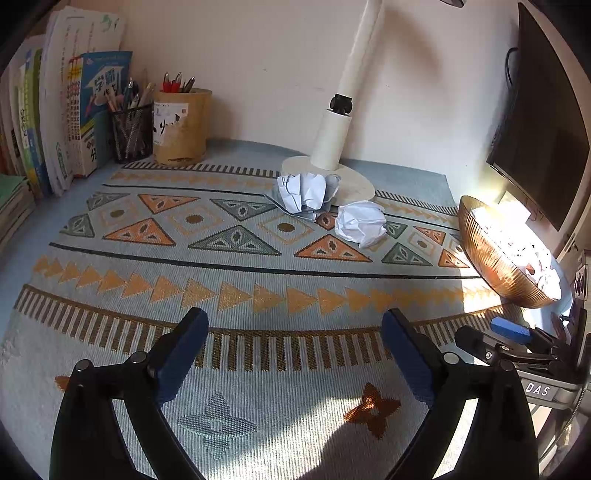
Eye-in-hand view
How far back from the lens is the spot at pixel (355, 215)? Tell me briefly.
=> It's 8.8 in away.
Report the point-to-point distance between the spot at pixel (201, 191) and the spot at pixel (156, 75). Tell me briefly.
=> I get 11.0 in.
I wonder if the spot at pixel (126, 284) is further away from the camera than the spot at pixel (156, 75).
=> no
Camera-to-spot at pixel (344, 414) range? Tell me briefly.
=> Its depth is about 4.4 in.
Need depth of the spot at pixel (143, 279) from the camera. Tell me briefly.
=> 6.0 in from the camera.
Estimate depth: the spot at pixel (113, 174). Tell me briefly.
=> Estimated at 10.2 in.
